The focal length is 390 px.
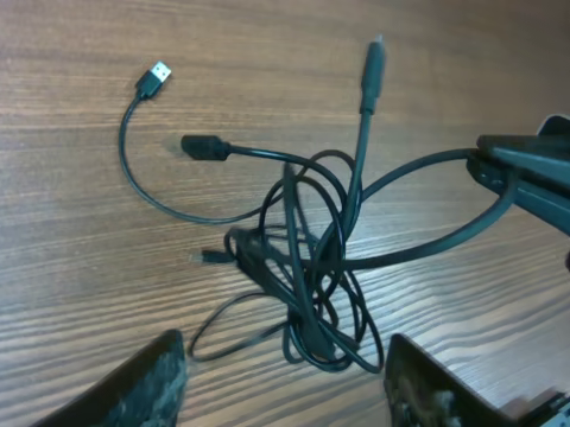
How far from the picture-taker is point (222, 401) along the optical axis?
0.936 feet

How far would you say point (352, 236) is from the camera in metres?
0.37

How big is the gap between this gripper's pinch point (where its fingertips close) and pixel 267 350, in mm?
226

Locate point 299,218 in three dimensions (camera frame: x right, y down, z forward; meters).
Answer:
(0.013, 0.005, 0.342)

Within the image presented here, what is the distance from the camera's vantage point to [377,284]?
368mm

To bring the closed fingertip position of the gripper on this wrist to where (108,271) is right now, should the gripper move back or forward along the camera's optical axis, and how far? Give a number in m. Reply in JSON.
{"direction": "forward", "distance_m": 0.173}

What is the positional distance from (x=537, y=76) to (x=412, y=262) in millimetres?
409

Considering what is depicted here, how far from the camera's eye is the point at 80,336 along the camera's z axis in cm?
25.3

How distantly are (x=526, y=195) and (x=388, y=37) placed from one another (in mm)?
378

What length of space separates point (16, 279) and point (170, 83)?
181mm

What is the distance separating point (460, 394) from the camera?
0.206 ft

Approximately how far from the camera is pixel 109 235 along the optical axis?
10.75 inches

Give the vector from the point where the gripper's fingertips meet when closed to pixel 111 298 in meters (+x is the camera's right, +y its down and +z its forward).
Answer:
(-0.120, 0.024, 0.170)

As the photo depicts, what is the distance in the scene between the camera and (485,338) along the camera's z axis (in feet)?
1.38

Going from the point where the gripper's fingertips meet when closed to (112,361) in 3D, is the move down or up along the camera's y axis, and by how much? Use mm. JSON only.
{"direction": "down", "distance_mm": 65}

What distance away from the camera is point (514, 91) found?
54.2 centimetres

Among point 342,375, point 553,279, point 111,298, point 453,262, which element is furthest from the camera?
point 553,279

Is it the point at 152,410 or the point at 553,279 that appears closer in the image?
the point at 152,410

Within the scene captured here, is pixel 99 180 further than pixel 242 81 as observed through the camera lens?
No

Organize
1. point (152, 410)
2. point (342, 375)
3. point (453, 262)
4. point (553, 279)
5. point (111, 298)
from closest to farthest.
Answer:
1. point (152, 410)
2. point (111, 298)
3. point (342, 375)
4. point (453, 262)
5. point (553, 279)

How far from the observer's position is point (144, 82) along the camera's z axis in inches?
11.74

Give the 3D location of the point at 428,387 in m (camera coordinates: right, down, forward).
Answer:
(0.026, 0.031, 0.068)

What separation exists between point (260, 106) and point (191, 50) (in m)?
0.07

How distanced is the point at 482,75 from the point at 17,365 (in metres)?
0.58

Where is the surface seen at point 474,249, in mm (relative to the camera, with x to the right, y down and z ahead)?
(219, 42, 440)

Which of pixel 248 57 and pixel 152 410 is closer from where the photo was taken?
pixel 152 410

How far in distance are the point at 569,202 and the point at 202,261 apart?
23.9 cm
